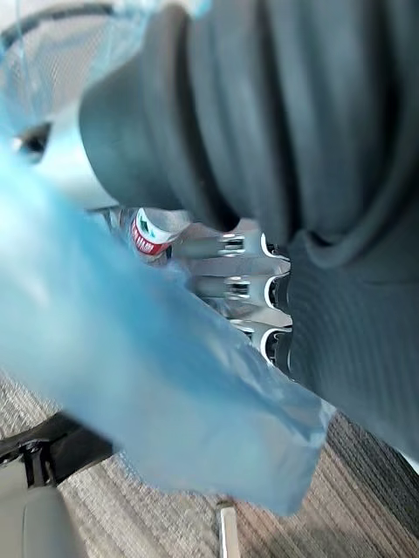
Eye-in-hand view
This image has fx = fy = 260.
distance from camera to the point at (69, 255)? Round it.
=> The camera is 7 centimetres from the point at (69, 255).
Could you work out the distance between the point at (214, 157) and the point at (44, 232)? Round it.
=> 5 centimetres or so.
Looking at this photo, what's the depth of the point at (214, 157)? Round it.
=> About 5 centimetres.
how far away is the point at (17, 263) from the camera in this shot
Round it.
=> The camera is 8 centimetres from the point at (17, 263).
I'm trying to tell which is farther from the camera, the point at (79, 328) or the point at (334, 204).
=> The point at (79, 328).
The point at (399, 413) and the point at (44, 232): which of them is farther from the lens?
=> The point at (44, 232), it's more distant.
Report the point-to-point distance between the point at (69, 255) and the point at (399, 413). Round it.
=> I get 8 centimetres.
